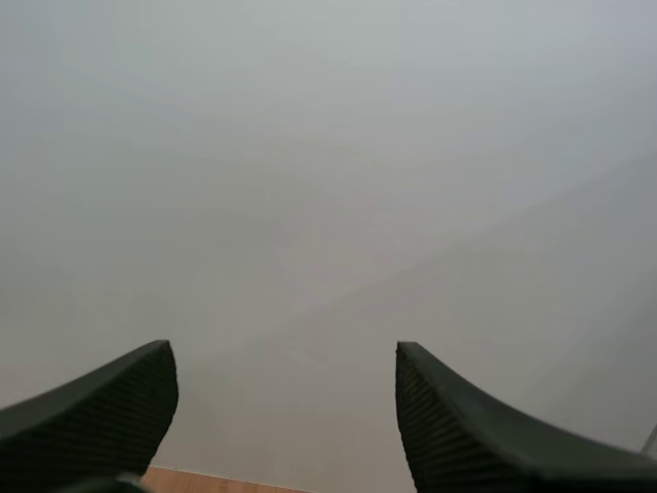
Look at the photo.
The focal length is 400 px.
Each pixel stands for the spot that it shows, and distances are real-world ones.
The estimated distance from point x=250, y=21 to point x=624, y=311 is 468 millimetres.
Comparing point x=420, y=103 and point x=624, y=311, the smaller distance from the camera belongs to point x=420, y=103.
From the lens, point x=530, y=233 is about 389 millimetres away.
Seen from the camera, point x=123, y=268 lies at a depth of 434 millimetres.
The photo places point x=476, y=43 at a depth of 322 millimetres.
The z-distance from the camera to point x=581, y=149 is 353 millimetres.
